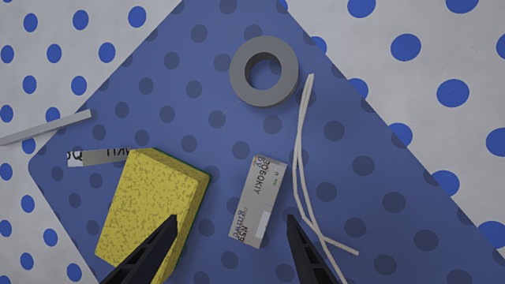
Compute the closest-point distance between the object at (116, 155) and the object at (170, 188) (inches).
Around 0.8 inches
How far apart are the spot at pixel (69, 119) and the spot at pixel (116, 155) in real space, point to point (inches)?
Around 3.2 inches
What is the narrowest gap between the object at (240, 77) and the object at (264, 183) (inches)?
Around 1.7 inches
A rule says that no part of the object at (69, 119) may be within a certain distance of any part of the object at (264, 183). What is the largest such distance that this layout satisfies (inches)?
Around 7.3 inches
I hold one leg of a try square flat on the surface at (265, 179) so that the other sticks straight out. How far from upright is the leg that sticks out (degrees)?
Around 0 deg
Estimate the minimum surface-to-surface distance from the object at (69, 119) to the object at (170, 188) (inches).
Around 3.0 inches
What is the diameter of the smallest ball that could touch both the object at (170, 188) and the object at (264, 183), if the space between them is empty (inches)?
Around 1.4 inches
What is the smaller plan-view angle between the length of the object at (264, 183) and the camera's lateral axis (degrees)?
Around 72 deg
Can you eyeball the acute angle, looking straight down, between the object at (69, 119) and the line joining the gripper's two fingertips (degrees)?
Around 14 deg
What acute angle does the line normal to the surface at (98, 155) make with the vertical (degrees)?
Around 90 deg
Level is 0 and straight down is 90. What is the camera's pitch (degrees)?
Around 78 deg
